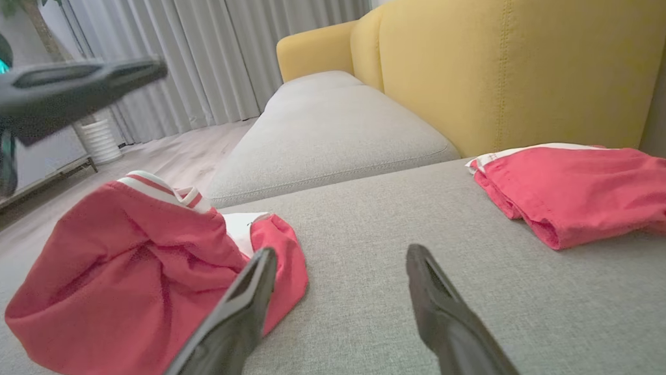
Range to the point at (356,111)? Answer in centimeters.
95.7
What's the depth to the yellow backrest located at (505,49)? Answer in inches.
21.1
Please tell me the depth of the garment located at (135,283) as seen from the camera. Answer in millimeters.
200
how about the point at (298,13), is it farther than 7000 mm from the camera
no
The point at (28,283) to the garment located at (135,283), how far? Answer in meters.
0.058
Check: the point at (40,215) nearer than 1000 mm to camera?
no
